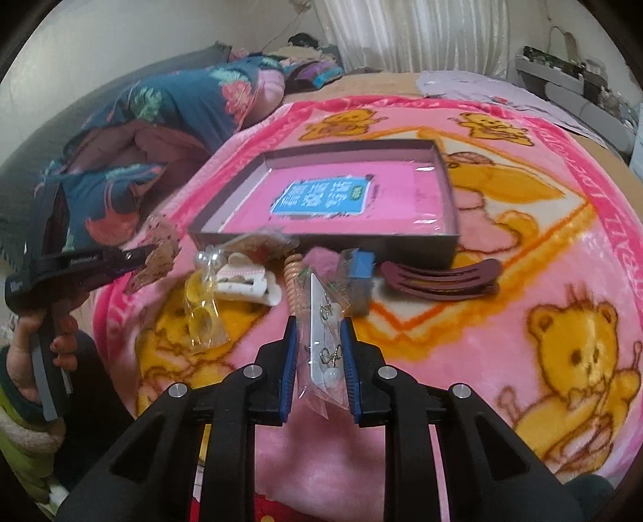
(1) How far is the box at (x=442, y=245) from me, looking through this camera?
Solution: About 183 mm from the camera.
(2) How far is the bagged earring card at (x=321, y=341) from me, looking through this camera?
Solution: About 114 mm from the camera.
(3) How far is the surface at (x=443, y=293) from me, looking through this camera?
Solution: About 185 mm from the camera.
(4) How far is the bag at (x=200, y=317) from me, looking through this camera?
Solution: About 203 mm from the camera.
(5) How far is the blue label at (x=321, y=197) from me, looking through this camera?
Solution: About 316 mm from the camera.
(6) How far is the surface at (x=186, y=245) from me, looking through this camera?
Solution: About 328 mm from the camera.
